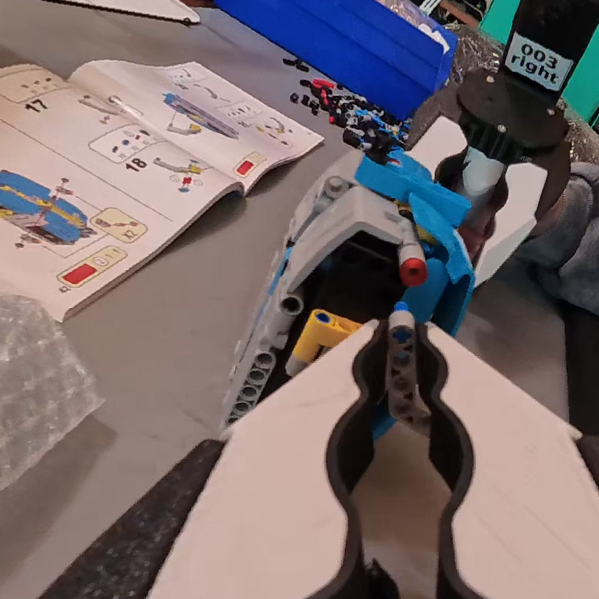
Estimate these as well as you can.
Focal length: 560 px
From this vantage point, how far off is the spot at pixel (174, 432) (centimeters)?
22.4

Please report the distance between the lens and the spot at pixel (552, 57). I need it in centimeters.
33.6

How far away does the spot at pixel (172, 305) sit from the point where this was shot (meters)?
0.285

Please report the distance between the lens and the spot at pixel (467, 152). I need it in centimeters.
36.4

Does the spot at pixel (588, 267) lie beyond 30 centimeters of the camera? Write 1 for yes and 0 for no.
1

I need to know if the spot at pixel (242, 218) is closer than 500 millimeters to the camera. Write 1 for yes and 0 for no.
1

